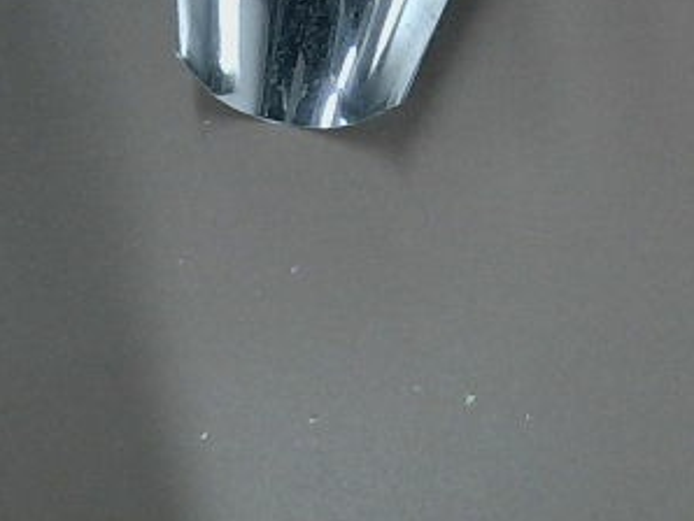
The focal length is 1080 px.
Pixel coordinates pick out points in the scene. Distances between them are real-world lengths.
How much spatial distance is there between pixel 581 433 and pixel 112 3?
199mm

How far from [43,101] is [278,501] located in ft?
0.482

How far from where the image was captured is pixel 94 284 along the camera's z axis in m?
0.336

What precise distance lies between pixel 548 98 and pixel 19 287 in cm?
17.5

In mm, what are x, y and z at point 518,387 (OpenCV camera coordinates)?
(53, 40, 344)

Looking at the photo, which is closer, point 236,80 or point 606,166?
point 236,80

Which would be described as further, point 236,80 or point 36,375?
point 36,375

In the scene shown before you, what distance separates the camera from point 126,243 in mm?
335

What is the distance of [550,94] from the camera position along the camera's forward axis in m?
0.336

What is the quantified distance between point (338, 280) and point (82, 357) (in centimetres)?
8.5

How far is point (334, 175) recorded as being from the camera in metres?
0.336

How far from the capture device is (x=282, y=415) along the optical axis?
342 millimetres

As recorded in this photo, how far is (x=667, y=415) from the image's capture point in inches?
13.63

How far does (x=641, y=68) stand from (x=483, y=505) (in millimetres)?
144

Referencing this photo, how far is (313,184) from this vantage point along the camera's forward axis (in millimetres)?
336

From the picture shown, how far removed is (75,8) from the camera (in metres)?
0.328

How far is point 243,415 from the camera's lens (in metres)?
0.341

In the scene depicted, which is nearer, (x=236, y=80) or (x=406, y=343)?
(x=236, y=80)

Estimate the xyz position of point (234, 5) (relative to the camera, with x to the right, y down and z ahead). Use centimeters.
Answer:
(-3.3, -7.5, 31.1)

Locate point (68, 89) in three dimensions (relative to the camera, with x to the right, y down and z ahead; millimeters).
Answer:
(-87, -54, 330)
